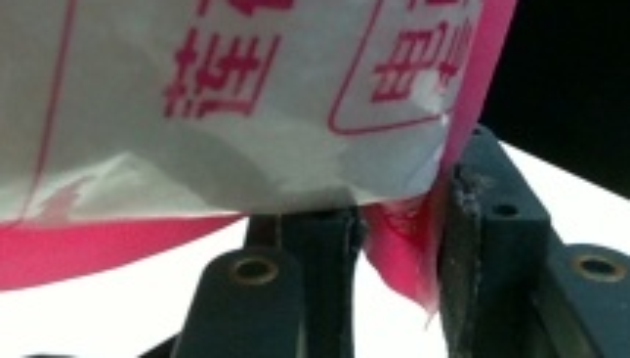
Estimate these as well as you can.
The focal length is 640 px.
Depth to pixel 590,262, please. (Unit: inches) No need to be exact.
About 3 in.
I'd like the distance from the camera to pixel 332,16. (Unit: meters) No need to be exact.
It's about 0.06 m away.
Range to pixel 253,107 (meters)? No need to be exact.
Around 0.07 m.
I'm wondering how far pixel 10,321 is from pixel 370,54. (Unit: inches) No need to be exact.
Roughly 6 in.
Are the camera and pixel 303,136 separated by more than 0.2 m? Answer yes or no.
No.
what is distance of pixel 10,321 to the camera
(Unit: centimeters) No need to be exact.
Around 19 cm.
